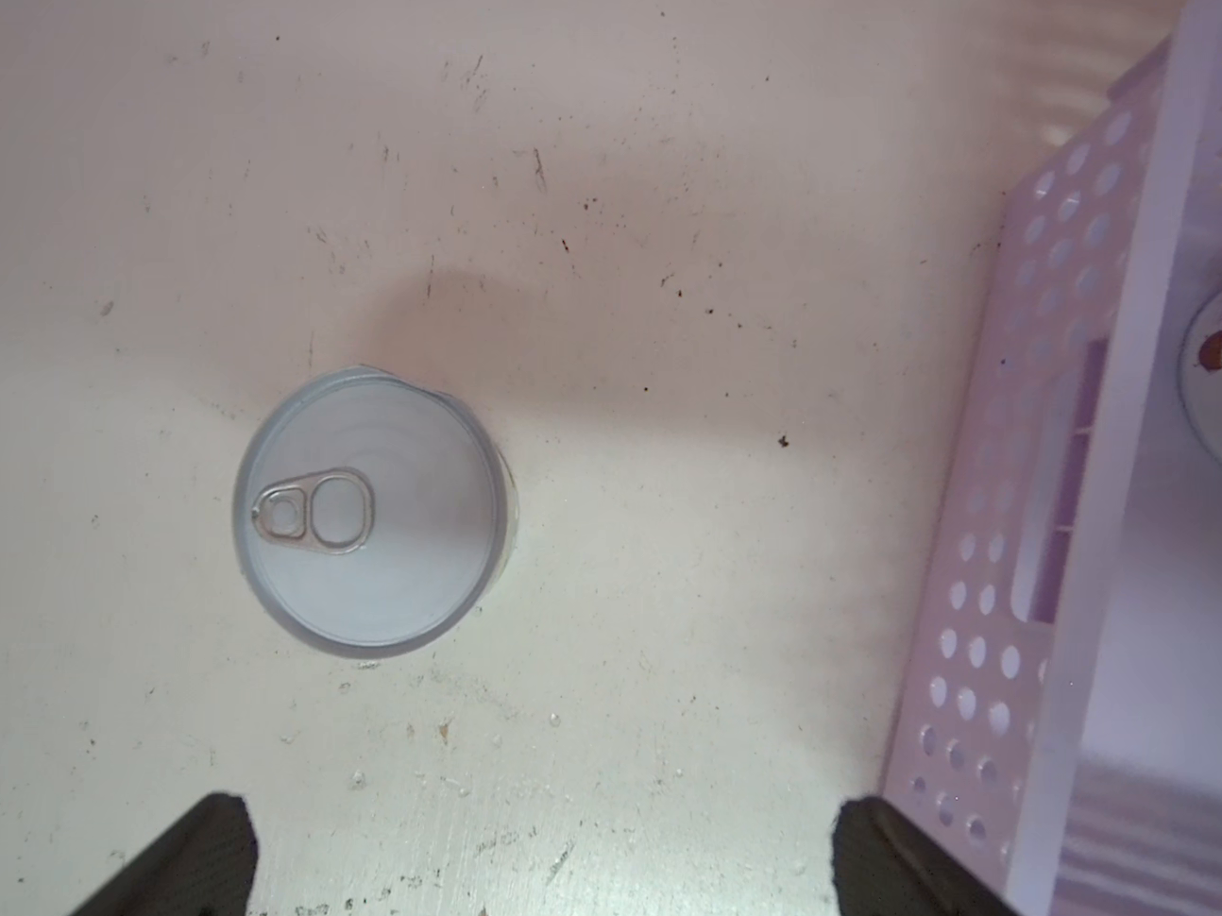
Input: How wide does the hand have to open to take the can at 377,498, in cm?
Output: 7.5
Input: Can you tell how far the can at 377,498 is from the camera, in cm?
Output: 17.5
